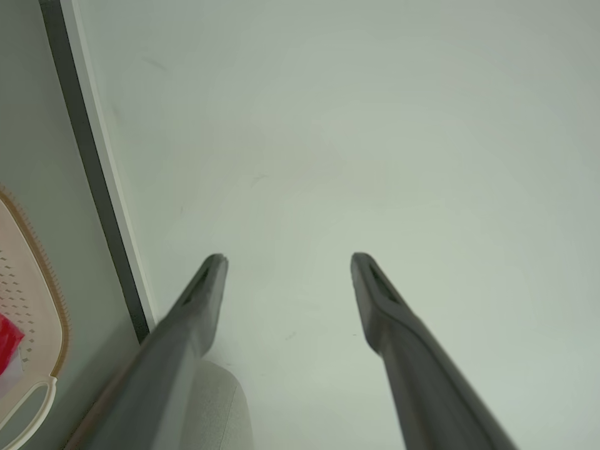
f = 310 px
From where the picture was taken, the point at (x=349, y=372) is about 84.0 centimeters away.
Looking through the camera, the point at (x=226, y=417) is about 60.7 centimeters away.
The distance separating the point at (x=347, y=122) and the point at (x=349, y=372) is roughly 65.9 centimeters.
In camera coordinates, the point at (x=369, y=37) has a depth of 50.5 centimeters.
